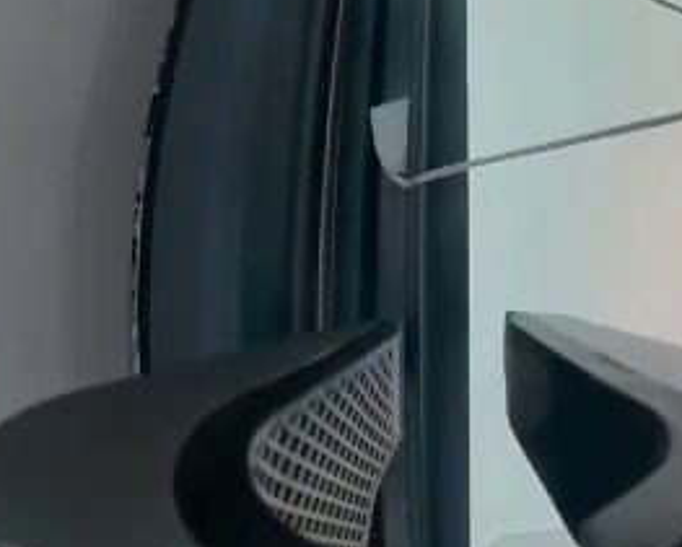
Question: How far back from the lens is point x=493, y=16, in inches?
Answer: Depth: 8.0 in.

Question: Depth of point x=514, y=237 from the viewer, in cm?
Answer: Around 21.9 cm.

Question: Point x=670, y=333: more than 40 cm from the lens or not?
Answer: No.

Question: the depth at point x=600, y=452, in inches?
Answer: Somewhere near 2.8 in.

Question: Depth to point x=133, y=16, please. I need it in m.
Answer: Depth: 0.174 m.

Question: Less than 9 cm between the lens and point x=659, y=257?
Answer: No.

